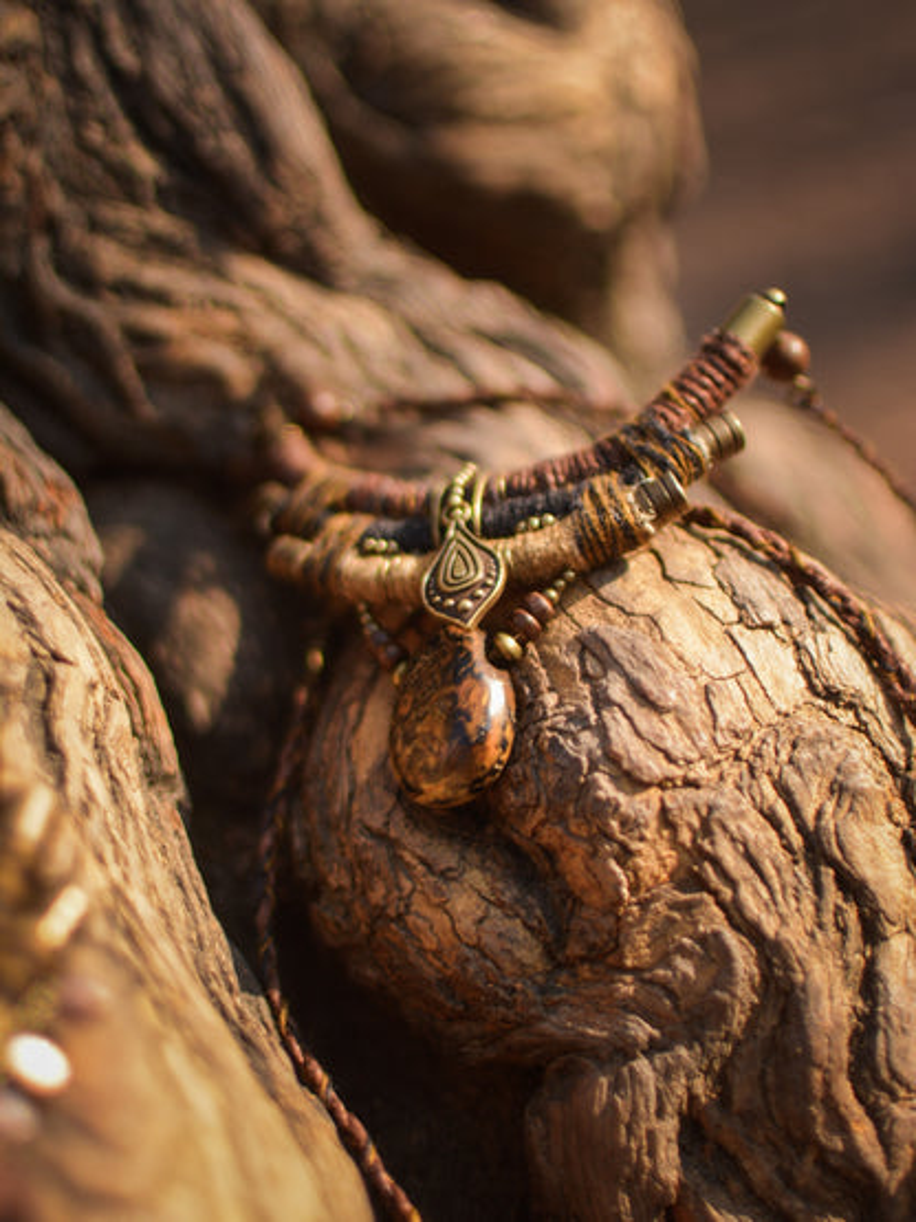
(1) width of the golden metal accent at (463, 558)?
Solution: approx. 0.5 inches
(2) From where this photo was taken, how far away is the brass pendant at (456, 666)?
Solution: approx. 7.2 inches
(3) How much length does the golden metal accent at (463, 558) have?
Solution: approx. 1.1 inches
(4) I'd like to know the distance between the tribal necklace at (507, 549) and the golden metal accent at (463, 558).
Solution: approx. 0.3 inches
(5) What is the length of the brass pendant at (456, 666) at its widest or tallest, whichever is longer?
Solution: approx. 2.3 inches
